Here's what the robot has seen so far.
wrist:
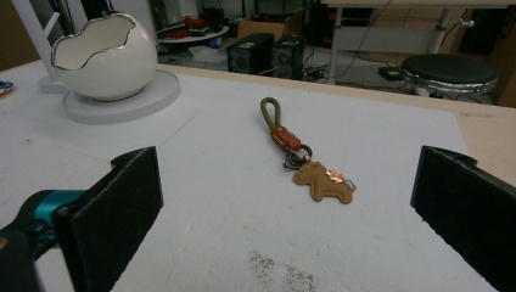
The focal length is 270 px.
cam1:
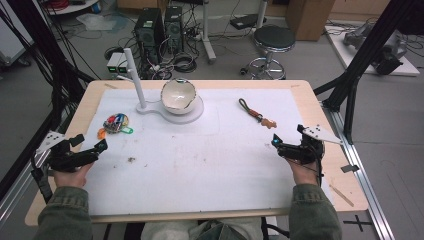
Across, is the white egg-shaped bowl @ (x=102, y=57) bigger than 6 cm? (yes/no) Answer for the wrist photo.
Yes
